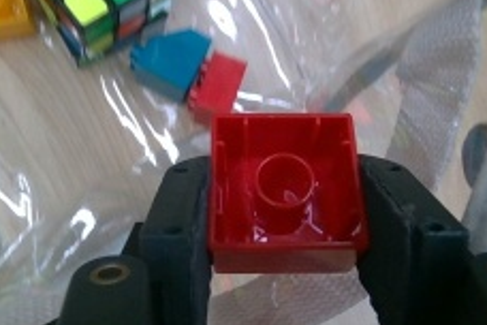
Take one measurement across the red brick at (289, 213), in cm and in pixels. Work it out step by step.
True size ≈ 3.6 cm
Opposite edges: (289, 114), (289, 272)
Size in pixels = 272 - 114 = 158 px
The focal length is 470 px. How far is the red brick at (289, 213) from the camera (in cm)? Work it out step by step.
Depth = focal length × true size / size in pixels = 470 × 3.6 / 158 = 10.7 cm
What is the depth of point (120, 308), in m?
0.061
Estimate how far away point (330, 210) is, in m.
0.103
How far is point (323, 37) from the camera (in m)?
0.292
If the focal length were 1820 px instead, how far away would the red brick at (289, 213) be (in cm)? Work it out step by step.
Depth = focal length × true size / size in pixels = 1820 × 3.6 / 158 = 41.5 cm
